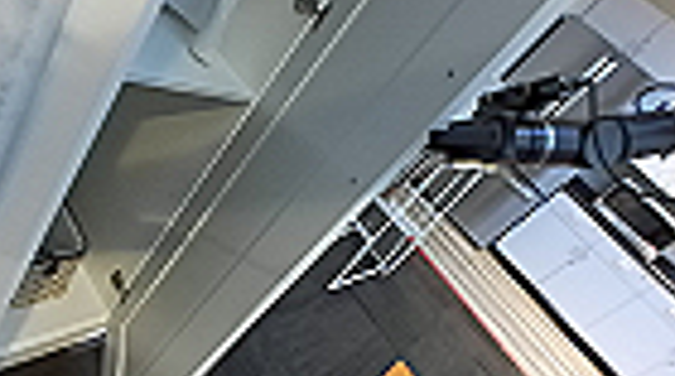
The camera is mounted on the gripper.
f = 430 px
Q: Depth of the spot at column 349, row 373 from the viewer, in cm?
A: Looks like 161.2 centimeters.
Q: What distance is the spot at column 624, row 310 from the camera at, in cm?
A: About 294.4 centimeters from the camera.
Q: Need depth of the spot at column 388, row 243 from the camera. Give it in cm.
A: Around 258.8 centimeters.
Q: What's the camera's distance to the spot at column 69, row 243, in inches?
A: 38.7 inches, roughly.
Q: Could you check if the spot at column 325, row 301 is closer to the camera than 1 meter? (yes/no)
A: no
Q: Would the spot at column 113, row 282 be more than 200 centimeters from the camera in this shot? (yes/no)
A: no
